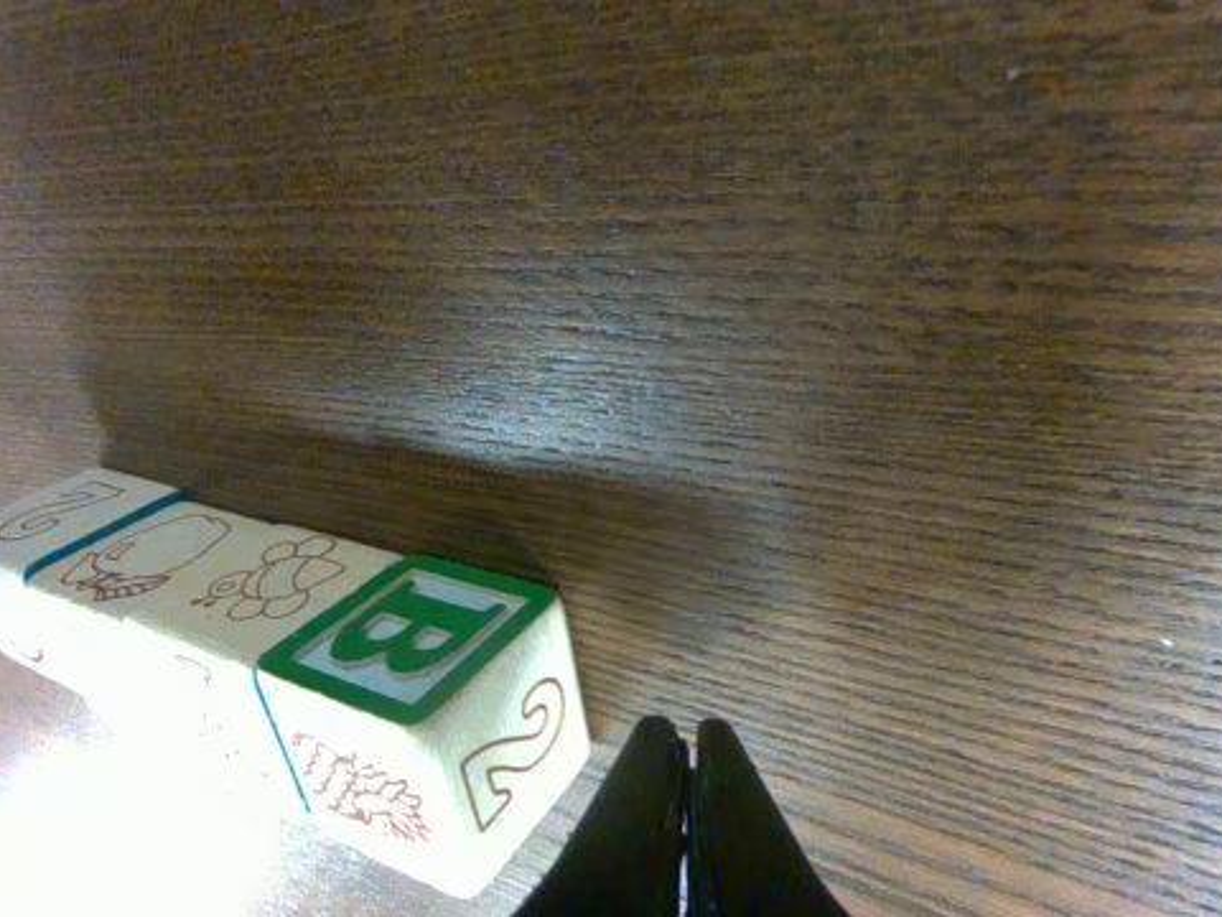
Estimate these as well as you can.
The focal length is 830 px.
**For my lab report, what is the width of the block at (418, 686) in cm? Number only.**
4.2

